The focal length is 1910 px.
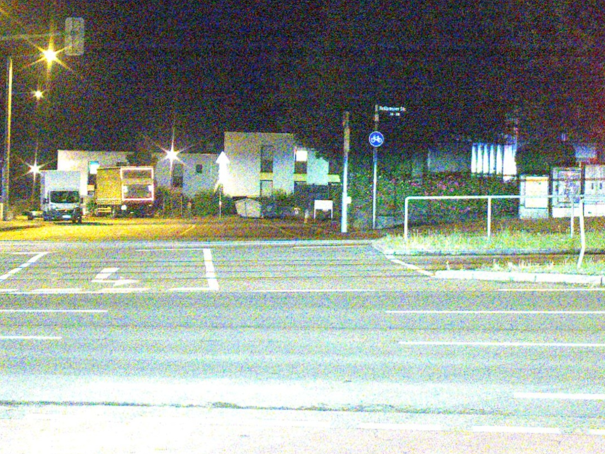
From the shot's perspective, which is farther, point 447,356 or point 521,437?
point 447,356

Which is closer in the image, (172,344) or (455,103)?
(172,344)

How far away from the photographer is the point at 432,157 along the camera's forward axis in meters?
60.8

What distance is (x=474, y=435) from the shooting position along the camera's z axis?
11.5 meters

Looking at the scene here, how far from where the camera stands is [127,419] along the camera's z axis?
39.4 ft

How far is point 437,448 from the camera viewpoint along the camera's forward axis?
10926 mm

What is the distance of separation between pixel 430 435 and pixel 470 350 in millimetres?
5100

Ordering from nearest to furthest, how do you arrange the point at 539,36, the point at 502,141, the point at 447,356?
the point at 447,356 < the point at 539,36 < the point at 502,141

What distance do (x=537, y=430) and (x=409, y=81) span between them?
46.6 m

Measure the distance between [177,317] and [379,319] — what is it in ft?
7.02

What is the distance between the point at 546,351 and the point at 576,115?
35550 mm

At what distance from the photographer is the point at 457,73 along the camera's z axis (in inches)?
2270

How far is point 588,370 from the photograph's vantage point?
1528 centimetres

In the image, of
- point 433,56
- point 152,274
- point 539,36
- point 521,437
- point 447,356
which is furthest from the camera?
point 433,56

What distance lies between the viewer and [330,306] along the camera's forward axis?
21136mm

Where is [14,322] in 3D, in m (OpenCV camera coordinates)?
(-2.88, 0.94, 19.10)

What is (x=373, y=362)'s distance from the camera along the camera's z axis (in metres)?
15.6

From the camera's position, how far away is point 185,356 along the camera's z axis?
15.8m

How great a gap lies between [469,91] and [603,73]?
5.90 meters

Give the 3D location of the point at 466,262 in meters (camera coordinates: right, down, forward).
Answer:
(2.60, 0.56, 30.20)

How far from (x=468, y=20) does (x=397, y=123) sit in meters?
3.80

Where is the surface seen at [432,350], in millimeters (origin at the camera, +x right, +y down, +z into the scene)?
(1135, 1063, 16595)

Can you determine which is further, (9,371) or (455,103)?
(455,103)
